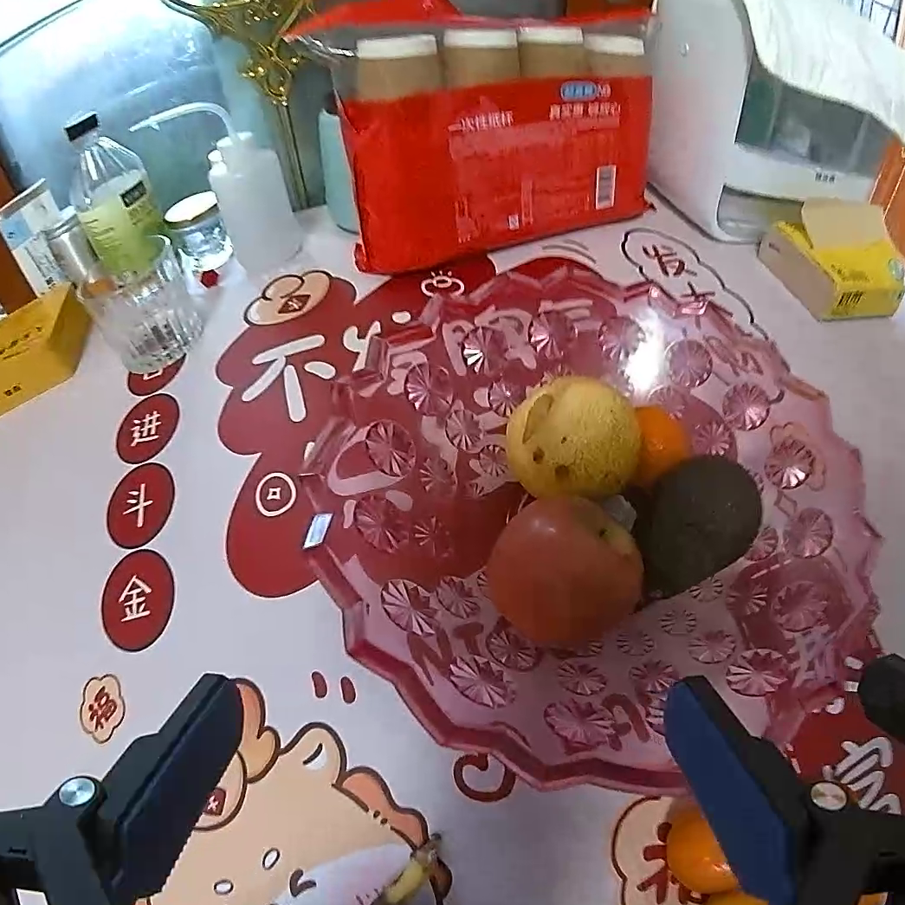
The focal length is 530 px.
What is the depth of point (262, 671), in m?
0.256
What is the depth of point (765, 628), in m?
0.215
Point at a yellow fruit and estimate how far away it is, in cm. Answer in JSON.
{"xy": [572, 436], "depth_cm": 23.0}
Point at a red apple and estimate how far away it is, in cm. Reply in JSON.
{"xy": [563, 569], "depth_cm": 21.0}
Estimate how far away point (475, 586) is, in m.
0.255
